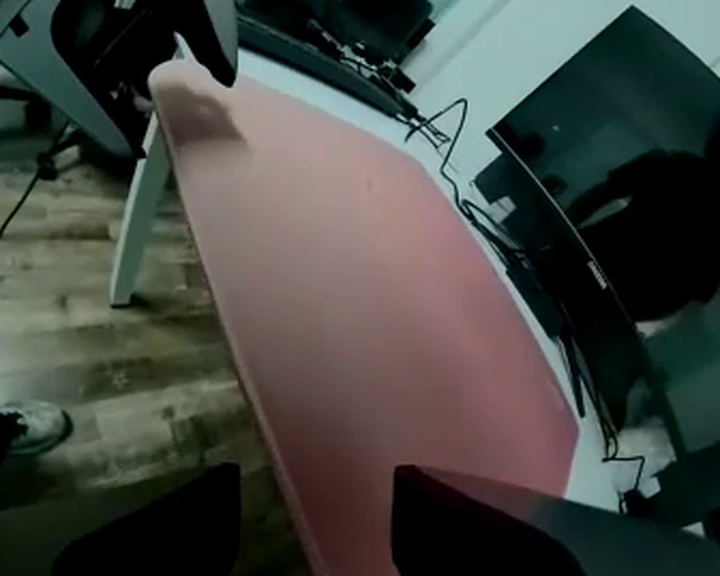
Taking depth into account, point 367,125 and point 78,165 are 112.9 cm apart.
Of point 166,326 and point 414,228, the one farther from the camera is point 166,326.
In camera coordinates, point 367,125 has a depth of 43.9 cm.
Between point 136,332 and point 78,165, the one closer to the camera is point 136,332.
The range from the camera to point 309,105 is 31.2 cm.
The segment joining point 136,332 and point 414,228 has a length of 82.1 cm.
